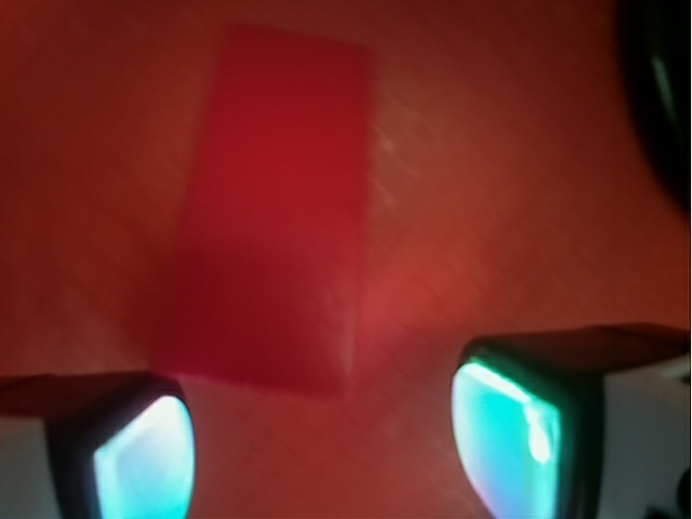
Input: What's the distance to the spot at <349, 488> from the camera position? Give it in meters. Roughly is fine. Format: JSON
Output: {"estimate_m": 0.09}
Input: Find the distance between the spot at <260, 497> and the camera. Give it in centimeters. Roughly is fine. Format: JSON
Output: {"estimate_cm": 9}
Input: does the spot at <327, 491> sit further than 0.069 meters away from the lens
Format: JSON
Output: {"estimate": true}
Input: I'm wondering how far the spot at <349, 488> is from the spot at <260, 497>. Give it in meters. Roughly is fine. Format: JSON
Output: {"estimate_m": 0.02}
